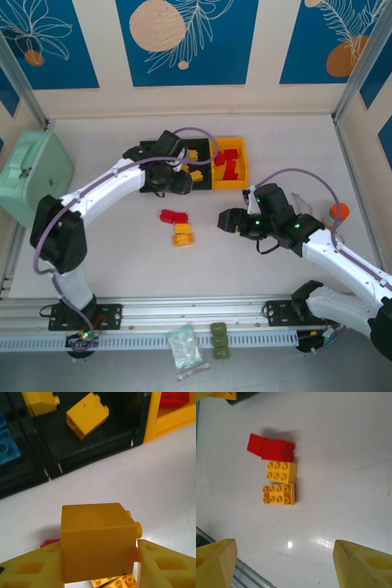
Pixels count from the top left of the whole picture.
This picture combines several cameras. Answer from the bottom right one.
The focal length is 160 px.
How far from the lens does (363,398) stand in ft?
0.62

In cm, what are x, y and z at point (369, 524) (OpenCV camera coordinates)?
(8.5, 3.9, 18.7)

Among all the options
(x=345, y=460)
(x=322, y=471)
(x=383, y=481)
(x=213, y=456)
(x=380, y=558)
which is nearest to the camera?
(x=380, y=558)

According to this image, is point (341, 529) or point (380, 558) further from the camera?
point (341, 529)

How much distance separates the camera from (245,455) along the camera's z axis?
1.104 feet

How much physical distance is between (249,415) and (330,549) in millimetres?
294

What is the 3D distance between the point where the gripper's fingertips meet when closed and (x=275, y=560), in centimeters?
21.6

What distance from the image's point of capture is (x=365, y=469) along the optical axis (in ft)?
0.62

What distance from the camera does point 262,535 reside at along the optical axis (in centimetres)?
30.6

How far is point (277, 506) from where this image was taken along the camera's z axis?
0.912 feet

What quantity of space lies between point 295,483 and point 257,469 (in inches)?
3.95

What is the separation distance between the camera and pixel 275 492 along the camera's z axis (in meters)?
0.25

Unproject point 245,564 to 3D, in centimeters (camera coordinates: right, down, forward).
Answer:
(-10.8, 16.5, 34.8)

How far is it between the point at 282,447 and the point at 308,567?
0.598 feet

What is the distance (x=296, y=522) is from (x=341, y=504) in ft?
0.27

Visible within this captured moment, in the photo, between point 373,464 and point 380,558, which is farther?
point 373,464

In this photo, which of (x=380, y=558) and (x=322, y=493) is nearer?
(x=380, y=558)

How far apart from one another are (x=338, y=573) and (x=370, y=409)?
176 millimetres

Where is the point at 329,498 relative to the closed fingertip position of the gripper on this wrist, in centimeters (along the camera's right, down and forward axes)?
(5.2, -2.2, 12.4)

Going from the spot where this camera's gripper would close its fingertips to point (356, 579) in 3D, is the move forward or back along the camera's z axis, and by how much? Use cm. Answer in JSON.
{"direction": "back", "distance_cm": 2.5}

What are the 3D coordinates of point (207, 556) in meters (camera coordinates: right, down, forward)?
(-0.038, 0.029, 0.068)

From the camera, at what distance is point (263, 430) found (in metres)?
0.30

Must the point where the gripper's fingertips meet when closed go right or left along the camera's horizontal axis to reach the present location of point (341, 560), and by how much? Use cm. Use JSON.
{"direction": "right", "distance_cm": 3.0}

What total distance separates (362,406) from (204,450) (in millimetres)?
456

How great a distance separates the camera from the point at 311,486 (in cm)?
23.5

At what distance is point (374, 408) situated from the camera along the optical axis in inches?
7.14

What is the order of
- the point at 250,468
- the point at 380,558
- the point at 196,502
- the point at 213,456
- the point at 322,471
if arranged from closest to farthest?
the point at 380,558
the point at 322,471
the point at 250,468
the point at 213,456
the point at 196,502
